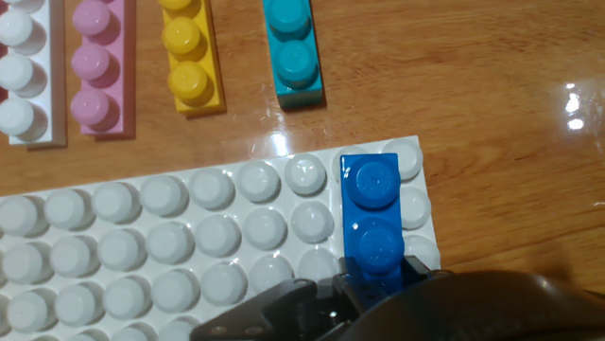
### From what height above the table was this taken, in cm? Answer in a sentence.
The lens's height over the table is 31 centimetres.

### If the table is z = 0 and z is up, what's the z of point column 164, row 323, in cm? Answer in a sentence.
Measured up from the table, point column 164, row 323 is at 2 centimetres.

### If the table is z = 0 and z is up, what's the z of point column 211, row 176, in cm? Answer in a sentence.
Point column 211, row 176 is 4 centimetres above the table.

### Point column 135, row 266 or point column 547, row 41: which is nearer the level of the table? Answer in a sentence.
Of point column 135, row 266 and point column 547, row 41, point column 547, row 41 is lower.

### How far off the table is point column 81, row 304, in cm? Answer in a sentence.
Point column 81, row 304 is 4 centimetres above the table.

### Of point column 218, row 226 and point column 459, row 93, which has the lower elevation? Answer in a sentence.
Of point column 218, row 226 and point column 459, row 93, point column 459, row 93 is lower.

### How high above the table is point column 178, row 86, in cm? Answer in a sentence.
Relative to the table, the height of point column 178, row 86 is 4 centimetres.

